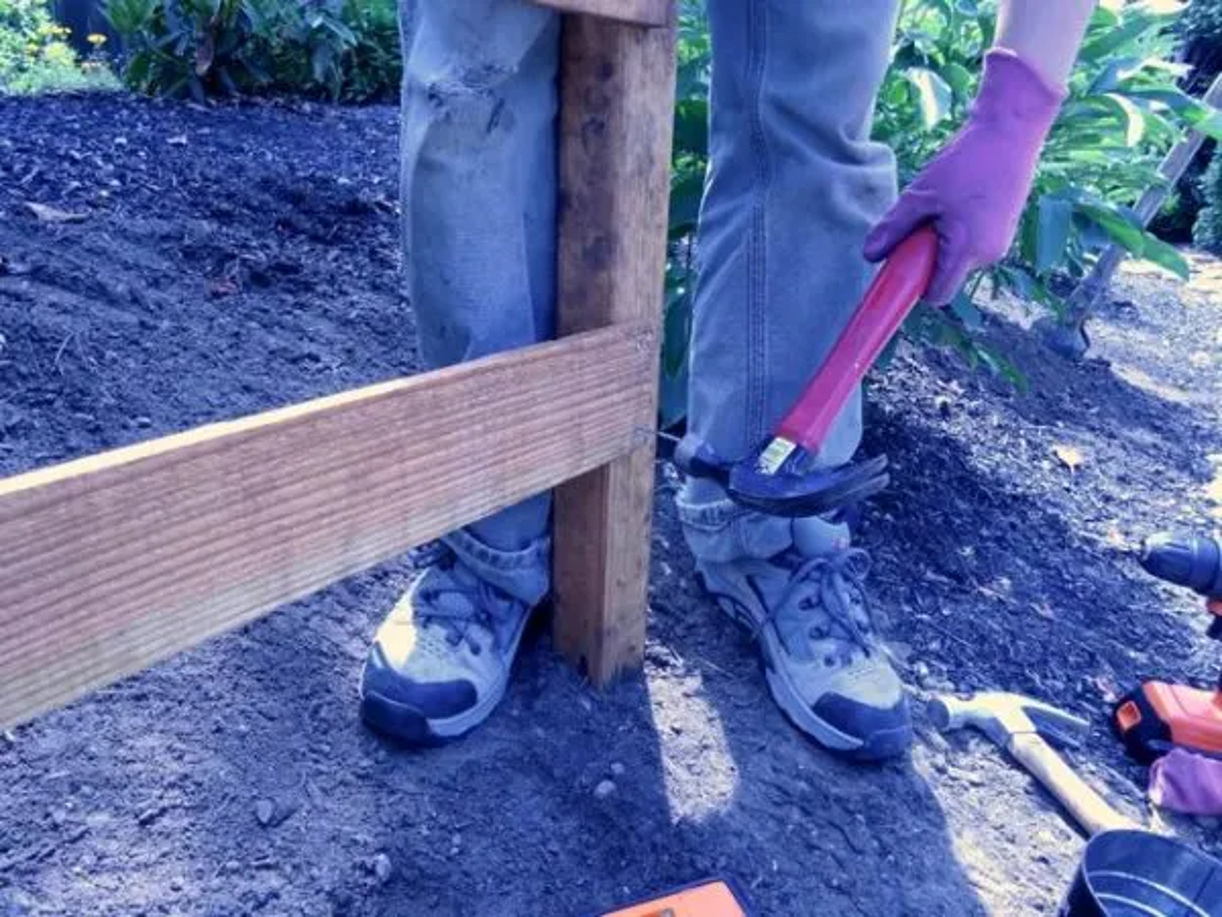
Looking at the picture, what's the actual width of the work boot at pixel (819, 646) (metres)? Just the number. 0.11
Which of these two is further from the camera: the work boot at pixel (819, 646), the red-handled hammer at pixel (821, 404)? work boot
How far from the camera would you say the purple glove at pixel (976, 176) is (metres)? Just the number. 1.26
